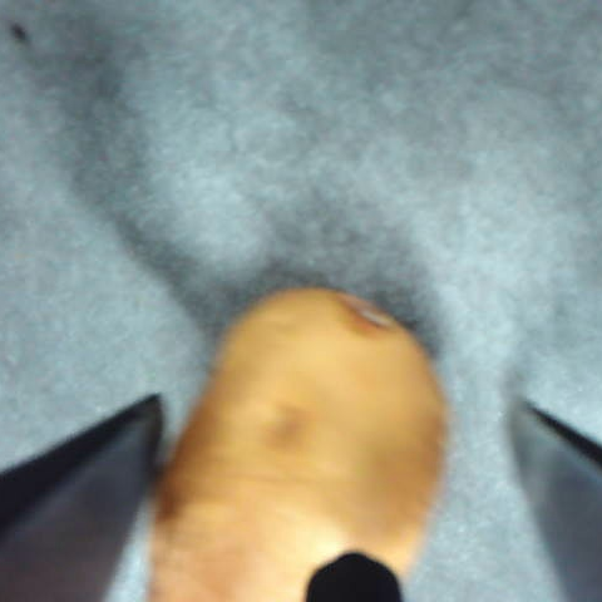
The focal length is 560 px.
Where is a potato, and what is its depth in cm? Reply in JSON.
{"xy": [304, 438], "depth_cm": 10.4}
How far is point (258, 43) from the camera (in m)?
0.121
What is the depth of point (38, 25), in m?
0.130
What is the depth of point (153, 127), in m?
0.134
